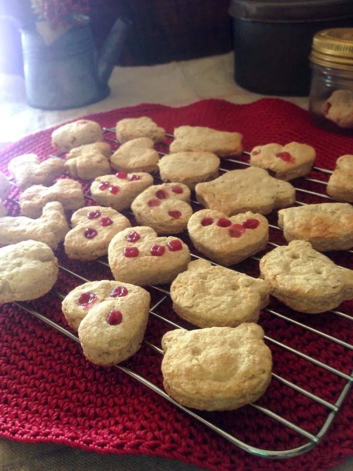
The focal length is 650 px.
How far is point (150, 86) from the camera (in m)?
0.656
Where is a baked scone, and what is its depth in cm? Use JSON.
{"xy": [216, 366], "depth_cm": 31.9}
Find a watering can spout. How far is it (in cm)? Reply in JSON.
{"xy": [112, 49], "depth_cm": 57.1}
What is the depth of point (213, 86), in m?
0.641
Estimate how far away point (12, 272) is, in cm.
37.1
